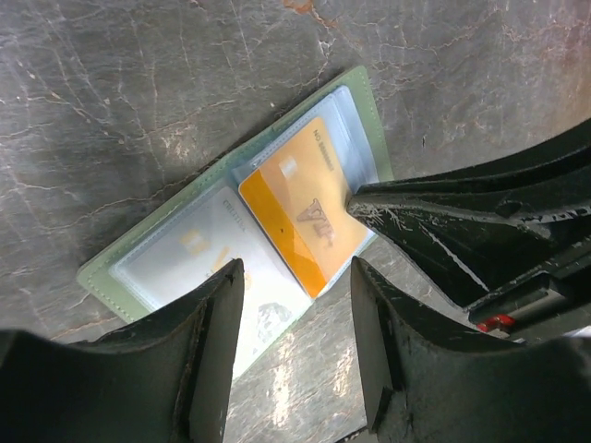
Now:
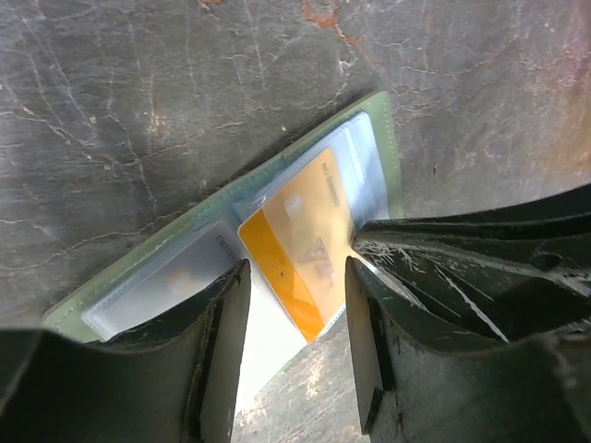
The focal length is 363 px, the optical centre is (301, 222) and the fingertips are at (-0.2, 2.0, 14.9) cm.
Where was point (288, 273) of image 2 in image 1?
[287, 229]
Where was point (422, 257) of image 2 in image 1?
[407, 216]
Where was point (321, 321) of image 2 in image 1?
[323, 278]
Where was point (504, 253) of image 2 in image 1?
[474, 204]
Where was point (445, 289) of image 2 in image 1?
[430, 244]
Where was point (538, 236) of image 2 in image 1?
[507, 187]
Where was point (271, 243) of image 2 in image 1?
[270, 201]
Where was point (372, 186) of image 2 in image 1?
[360, 153]
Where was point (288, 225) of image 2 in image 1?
[285, 185]
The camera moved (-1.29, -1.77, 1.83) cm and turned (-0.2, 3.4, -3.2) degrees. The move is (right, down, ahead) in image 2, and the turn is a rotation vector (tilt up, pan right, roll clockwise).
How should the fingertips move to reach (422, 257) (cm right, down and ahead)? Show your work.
Match in image 1: (407, 216)
Lens distortion: small
Without the rotation = (407, 216) rotated by (0.2, -3.4, 3.2) degrees = (384, 220)
Shift in x = 384 - 422 = -38 px
Pixels from centre = 384 - 301 = 83 px
Depth = (focal length * move right - pixels from centre * move ahead) / shift = (363 * (-1.29) - 83 * 1.83) / (-38) = (-468.27 - 151.89) / (-38) = -620.16 / (-38) = 16.3 cm
Right of the camera = (x - centre x) * depth / focal length = (422 - 301) * 16.3 / 363 = 5.4 cm
Down from the camera = (y - centre y) * depth / focal length = (257 - 222) * 16.3 / 363 = 1.6 cm
From the fingertips = (right, down, depth) - fingertips = (5.4, 1.6, 16.3) - (-0.2, 2.0, 14.9) = (5.6, -0.4, 1.4) cm
Between the fingers? no
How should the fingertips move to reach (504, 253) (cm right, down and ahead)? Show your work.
Match in image 1: (474, 204)
Lens distortion: small
Without the rotation = (474, 204) rotated by (0.2, -3.4, 3.2) degrees = (449, 212)
Shift in x = 449 - 504 = -55 px
Pixels from centre = 449 - 301 = 148 px
Depth = (focal length * move right - pixels from centre * move ahead) / shift = (363 * (-1.29) - 148 * 1.83) / (-55) = (-468.27 - 270.84) / (-55) = -739.11 / (-55) = 13.4 cm
Right of the camera = (x - centre x) * depth / focal length = (504 - 301) * 13.4 / 363 = 7.5 cm
Down from the camera = (y - centre y) * depth / focal length = (253 - 222) * 13.4 / 363 = 1.1 cm
From the fingertips = (right, down, depth) - fingertips = (7.5, 1.1, 13.4) - (-0.2, 2.0, 14.9) = (7.7, -0.9, -1.5) cm
Between the fingers? no
